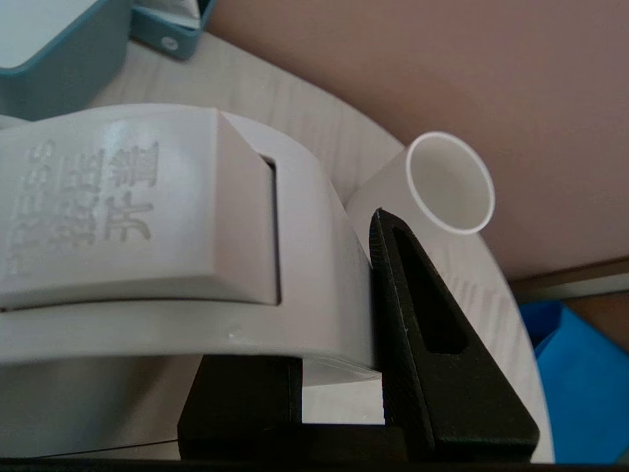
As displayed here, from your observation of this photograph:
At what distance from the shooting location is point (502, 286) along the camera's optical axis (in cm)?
42.1

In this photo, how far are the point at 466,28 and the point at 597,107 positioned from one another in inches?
5.87

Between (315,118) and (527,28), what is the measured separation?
182 millimetres

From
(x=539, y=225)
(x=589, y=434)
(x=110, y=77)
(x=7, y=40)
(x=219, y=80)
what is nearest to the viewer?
(x=7, y=40)

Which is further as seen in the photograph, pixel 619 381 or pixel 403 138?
pixel 619 381

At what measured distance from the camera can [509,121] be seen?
420 mm

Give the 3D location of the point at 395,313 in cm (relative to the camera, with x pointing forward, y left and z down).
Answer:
(8.8, -1.7, 1.6)

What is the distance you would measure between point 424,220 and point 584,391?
0.567m

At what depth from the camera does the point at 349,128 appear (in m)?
0.405

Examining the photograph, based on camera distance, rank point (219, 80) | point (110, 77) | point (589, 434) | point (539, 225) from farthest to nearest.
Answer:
point (589, 434) → point (539, 225) → point (219, 80) → point (110, 77)

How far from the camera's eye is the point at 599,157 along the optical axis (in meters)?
0.443

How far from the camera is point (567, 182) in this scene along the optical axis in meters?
0.491

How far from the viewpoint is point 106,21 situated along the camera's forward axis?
25.9cm

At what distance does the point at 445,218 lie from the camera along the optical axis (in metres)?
0.315

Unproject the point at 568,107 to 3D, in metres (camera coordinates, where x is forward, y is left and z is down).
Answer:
(0.391, -0.231, -0.117)

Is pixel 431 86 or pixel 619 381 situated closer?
pixel 431 86

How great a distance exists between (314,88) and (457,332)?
0.358 metres

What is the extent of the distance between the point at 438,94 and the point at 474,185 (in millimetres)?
136

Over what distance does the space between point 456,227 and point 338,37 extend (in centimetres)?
20.0

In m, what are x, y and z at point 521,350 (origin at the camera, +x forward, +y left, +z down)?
(0.403, -0.195, 0.108)

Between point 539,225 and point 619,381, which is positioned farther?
point 619,381

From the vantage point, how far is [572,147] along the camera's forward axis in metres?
0.437

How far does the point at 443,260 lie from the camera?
1.313 feet
